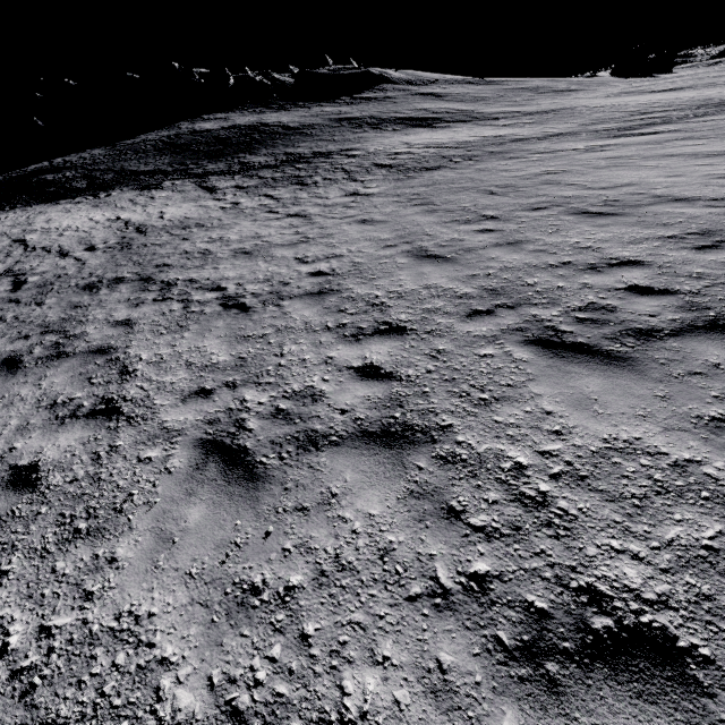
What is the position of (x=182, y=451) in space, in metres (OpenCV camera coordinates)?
(-1.97, 0.98, 3.98)

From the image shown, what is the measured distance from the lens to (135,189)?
2467cm

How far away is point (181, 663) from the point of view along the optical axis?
233 centimetres

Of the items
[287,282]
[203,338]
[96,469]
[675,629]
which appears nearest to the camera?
[675,629]

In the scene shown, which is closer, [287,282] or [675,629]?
[675,629]

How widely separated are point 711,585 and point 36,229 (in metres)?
25.5

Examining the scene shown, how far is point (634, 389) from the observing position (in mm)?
3646

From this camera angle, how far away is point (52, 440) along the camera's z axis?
454 centimetres

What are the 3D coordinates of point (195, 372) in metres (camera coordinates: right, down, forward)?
(-2.46, 0.14, 5.34)

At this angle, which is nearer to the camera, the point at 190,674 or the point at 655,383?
the point at 190,674

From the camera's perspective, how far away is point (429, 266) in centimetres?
727

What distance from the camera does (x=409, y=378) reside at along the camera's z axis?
4383 millimetres

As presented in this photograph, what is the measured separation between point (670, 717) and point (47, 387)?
25.1 ft

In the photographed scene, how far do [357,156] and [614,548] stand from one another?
25862 millimetres

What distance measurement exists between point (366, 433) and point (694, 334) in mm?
3963

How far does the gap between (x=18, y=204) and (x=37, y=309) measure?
25.7 m

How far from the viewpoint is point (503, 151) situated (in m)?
18.7

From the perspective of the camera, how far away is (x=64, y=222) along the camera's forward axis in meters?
18.5

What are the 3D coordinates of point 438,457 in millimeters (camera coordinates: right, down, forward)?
(706, 874, 3348)

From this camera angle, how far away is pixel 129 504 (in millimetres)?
3486

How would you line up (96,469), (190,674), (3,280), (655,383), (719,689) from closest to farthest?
(719,689), (190,674), (655,383), (96,469), (3,280)

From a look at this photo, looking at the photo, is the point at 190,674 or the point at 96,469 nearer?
the point at 190,674

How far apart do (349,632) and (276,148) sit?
1369 inches
